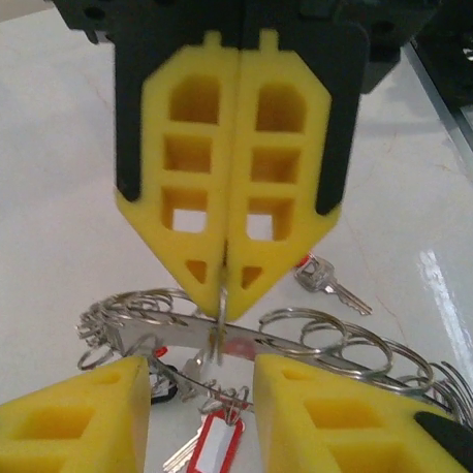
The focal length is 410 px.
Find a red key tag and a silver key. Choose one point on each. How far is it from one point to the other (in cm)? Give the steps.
Red key tag: pixel (219, 439), depth ~ 23.5 cm
Silver key: pixel (315, 276), depth ~ 27.2 cm
Gap across the image ~ 11.2 cm
Depth gap = 27.2 - 23.5 = 3.7 cm
Straight-line distance = sqrt(gap across the image**2 + depth gap**2) = sqrt(11.2**2 + 3.7**2) = 11.8 cm
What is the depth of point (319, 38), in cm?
8.3
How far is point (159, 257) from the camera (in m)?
0.096
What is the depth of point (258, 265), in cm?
9.5
